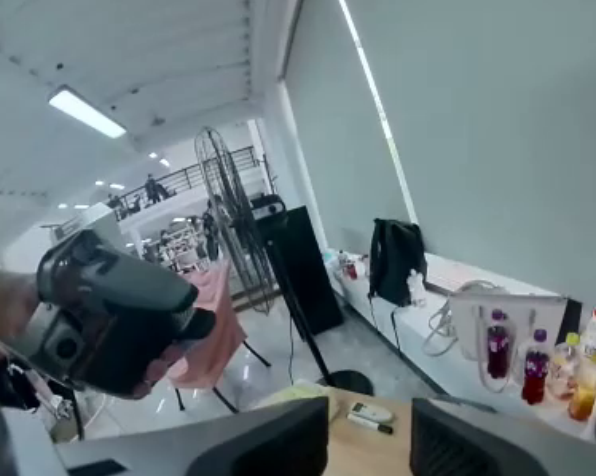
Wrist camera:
Give the 3D distance separating pixel x=392, y=124 and pixel x=480, y=443.
52.0 inches.
If you stretched a string from pixel x=584, y=290 straight to pixel x=470, y=96, how long would it be?
27.3 inches.
What distance is there between pixel x=442, y=193 and pixel x=171, y=128?
170.7 inches.
Less than 80 inches between the lens and pixel x=392, y=124?
Yes.
Guess how far pixel x=442, y=193 is from the lens.
35.8 inches.
